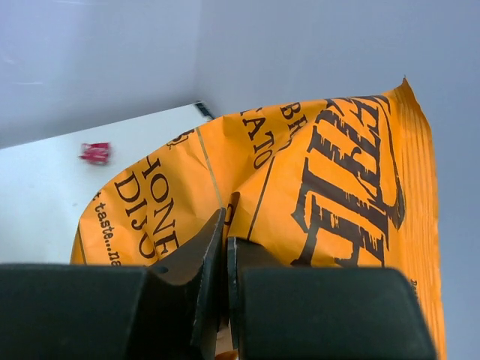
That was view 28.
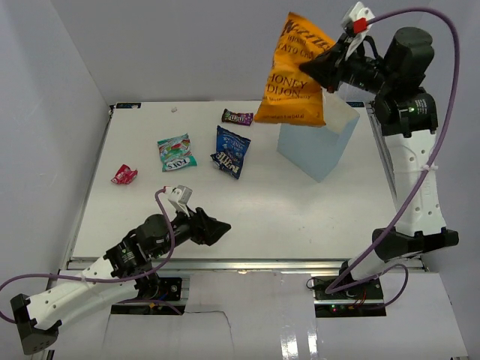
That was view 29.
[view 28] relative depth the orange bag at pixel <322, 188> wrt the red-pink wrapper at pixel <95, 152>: -25.6in
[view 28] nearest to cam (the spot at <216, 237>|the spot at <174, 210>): the spot at <216, 237>
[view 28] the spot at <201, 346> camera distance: 2.8in
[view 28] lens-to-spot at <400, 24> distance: 17.8in
